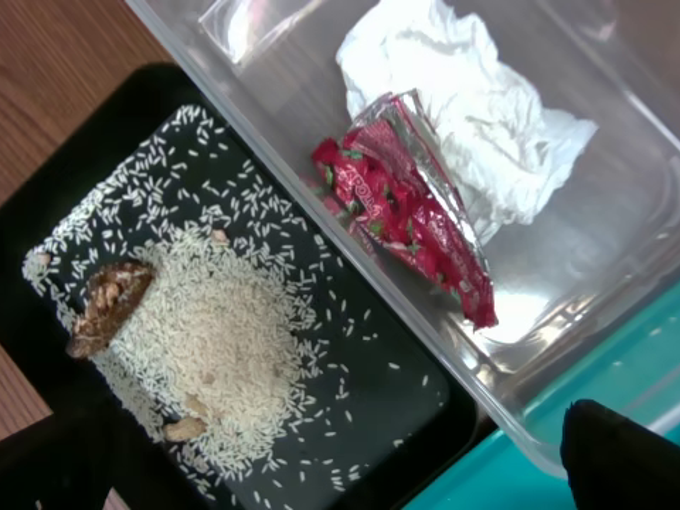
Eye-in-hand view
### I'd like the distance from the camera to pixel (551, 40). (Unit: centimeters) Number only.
26.2

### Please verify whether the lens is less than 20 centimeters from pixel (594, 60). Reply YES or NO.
NO.

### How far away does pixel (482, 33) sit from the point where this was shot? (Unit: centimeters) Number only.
22.4

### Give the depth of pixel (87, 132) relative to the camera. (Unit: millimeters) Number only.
261

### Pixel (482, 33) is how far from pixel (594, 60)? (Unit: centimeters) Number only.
8.2

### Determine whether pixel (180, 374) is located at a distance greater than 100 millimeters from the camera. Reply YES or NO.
YES.

